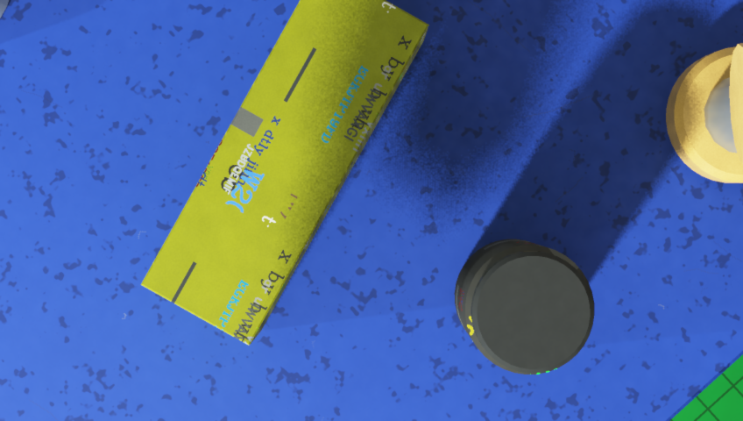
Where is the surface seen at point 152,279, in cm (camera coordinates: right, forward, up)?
(-10.4, 89.3, -3.3)

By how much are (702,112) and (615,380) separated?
0.490 feet

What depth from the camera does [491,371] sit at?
0.99m

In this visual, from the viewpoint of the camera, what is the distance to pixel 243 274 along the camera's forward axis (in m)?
0.89

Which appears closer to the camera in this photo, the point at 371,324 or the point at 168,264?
the point at 168,264

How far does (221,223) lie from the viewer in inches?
35.13

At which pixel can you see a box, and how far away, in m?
[284,160], 0.892 m

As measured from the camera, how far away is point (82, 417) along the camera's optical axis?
991mm

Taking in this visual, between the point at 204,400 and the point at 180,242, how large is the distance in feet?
0.43

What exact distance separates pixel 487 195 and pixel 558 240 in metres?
0.04

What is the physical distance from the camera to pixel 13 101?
0.99 metres

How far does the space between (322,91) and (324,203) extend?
0.05m

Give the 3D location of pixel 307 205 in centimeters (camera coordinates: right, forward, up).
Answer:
(-3.1, 89.2, 0.2)

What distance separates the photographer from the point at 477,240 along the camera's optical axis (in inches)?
38.96

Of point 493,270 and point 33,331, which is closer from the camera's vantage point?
point 493,270

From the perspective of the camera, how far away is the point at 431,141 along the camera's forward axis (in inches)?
38.94

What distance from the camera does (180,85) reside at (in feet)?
3.24
